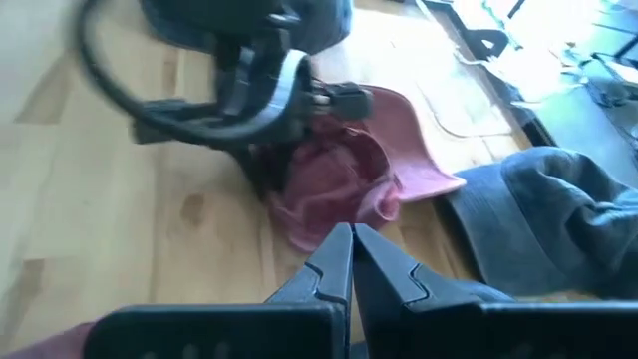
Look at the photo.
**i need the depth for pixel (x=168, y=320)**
1.4 inches from the camera.

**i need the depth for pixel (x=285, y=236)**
11.2 inches from the camera.

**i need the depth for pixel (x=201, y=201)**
11.1 inches from the camera.

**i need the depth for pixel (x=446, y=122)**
17.4 inches from the camera.

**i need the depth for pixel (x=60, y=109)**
11.6 inches from the camera.

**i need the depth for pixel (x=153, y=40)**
14.8 inches from the camera.

